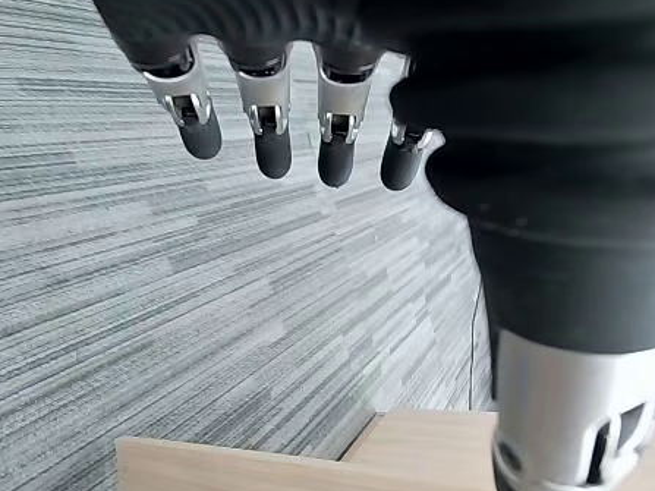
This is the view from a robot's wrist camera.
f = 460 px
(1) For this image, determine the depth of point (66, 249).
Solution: About 678 millimetres.
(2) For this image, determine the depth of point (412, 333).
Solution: About 1586 millimetres.
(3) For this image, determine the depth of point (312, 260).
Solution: About 1190 millimetres.
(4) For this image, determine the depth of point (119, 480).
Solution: About 608 millimetres.
